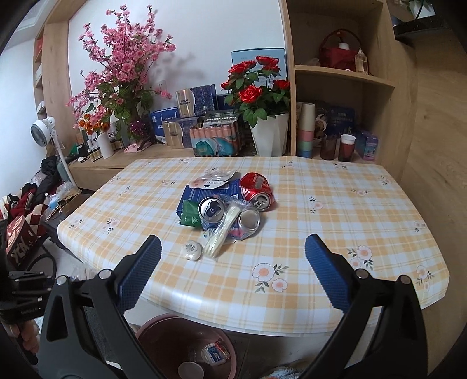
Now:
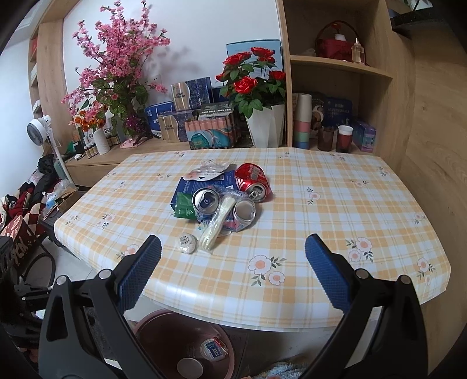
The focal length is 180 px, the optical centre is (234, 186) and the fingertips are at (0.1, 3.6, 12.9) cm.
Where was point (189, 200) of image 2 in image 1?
[195, 208]
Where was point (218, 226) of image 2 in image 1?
[223, 234]
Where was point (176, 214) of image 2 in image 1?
[182, 222]
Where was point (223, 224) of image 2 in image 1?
[228, 233]
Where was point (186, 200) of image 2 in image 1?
[192, 208]
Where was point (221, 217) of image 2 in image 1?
[226, 226]
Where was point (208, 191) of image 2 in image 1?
[214, 200]
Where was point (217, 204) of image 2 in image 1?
[223, 213]
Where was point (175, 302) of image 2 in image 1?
[181, 307]
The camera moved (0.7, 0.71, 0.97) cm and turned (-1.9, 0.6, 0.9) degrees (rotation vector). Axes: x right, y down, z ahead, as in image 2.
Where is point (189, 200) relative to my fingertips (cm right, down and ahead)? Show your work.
Match in image 1: (195, 208)
Lens distortion: small
With the camera's turn undone = (195, 208) rotated by (1.9, -0.6, -0.9) degrees = (193, 203)
Disparity in x = 193 - 189 = 4 px, too small to triangulate
Depth ≈ 36.2 cm
Right of the camera = (x - centre x) × depth / focal length = (189 - 234) × 36.2 / 180 = -9.1 cm
Down from the camera = (y - centre y) × depth / focal length = (200 - 186) × 36.2 / 180 = 2.8 cm
Offset = (right, down, depth) - fingertips = (-9.1, 2.8, 36.2) - (0.1, 3.6, 12.9) = (-9.2, -0.8, 23.3) cm
Would the fingertips close on that exact spot? no
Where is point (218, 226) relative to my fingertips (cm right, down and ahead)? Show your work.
Match in image 1: (223, 234)
Lens distortion: small
With the camera's turn undone = (223, 234) rotated by (1.9, -0.6, -0.9) degrees = (222, 228)
Disparity in x = 222 - 218 = 4 px, too small to triangulate
Depth ≈ 33.2 cm
Right of the camera = (x - centre x) × depth / focal length = (218 - 234) × 33.2 / 180 = -3.0 cm
Down from the camera = (y - centre y) × depth / focal length = (226 - 186) × 33.2 / 180 = 7.4 cm
Offset = (right, down, depth) - fingertips = (-3.0, 7.4, 33.2) - (0.1, 3.6, 12.9) = (-3.1, 3.8, 20.3) cm
Would the fingertips close on that exact spot? no
